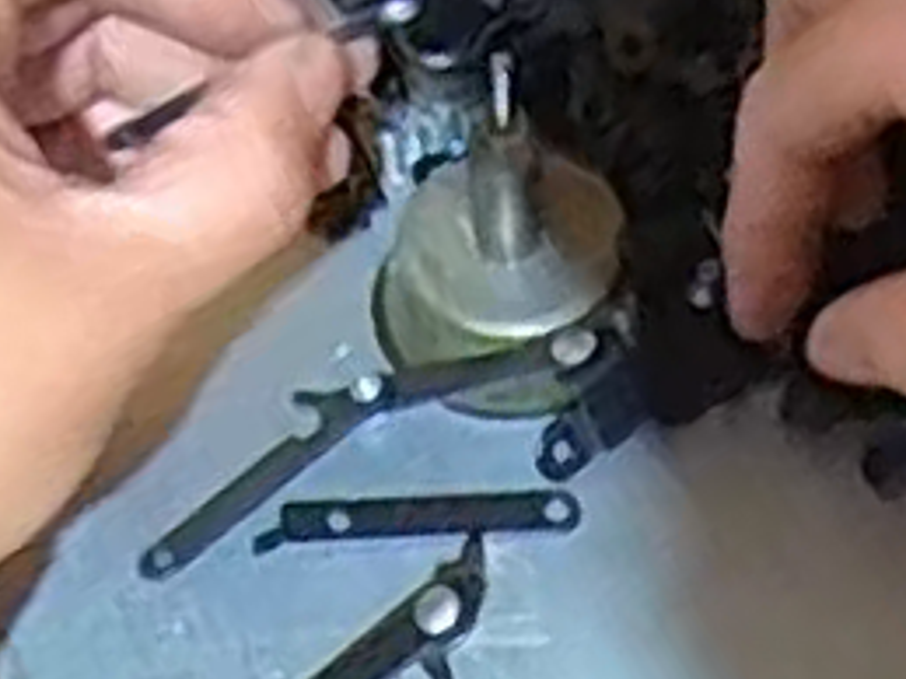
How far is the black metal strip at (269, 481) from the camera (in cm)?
33.6
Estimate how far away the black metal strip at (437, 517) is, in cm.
33.2
